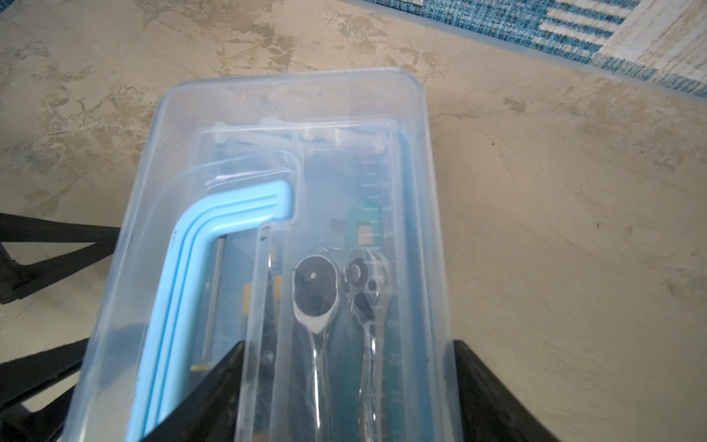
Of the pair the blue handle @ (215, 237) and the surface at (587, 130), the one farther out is the surface at (587, 130).
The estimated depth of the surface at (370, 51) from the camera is thirty centimetres.
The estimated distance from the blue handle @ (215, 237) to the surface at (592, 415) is twenty-seven centimetres.
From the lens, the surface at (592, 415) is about eighteen centimetres away.
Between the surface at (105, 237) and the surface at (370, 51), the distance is thirty-one centimetres.
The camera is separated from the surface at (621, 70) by twenty-nine centimetres.
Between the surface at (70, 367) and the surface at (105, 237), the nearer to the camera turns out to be the surface at (70, 367).
